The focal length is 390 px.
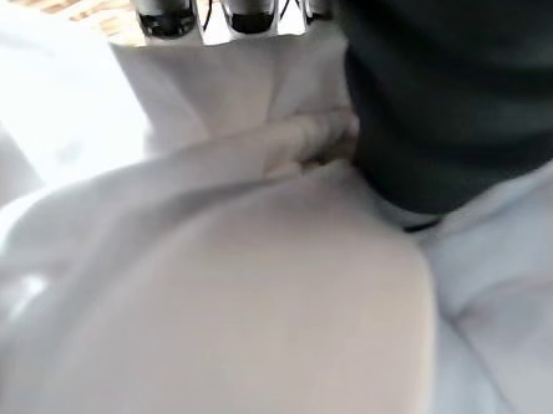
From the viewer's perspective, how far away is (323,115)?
118mm

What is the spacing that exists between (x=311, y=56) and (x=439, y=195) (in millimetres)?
59

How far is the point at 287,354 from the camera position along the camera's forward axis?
0.084 metres

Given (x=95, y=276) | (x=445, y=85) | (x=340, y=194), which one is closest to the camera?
(x=445, y=85)

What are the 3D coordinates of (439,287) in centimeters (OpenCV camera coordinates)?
(4.2, 2.1, 10.2)

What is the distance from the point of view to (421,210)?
3.85 inches

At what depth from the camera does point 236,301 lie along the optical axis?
0.295 feet

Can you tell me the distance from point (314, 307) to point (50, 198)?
0.069m

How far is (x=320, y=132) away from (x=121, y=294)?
0.069 metres

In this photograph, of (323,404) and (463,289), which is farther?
(463,289)

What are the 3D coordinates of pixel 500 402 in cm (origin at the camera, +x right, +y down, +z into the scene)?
(5.4, 4.8, 9.5)

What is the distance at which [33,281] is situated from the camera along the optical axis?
8.9 centimetres

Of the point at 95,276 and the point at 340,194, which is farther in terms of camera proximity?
the point at 340,194

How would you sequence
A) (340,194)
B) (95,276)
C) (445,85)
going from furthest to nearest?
(340,194), (95,276), (445,85)

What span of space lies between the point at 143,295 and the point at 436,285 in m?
0.073

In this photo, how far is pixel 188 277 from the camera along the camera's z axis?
0.299 feet

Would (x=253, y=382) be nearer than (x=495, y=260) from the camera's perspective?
Yes

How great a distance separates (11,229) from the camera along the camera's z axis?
9.1cm

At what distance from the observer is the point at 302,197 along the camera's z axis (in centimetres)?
10.8

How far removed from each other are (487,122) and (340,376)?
5.7 centimetres

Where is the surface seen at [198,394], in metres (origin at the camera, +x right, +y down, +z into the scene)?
(-0.016, 0.038, 0.078)

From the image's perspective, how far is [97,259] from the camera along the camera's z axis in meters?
0.090
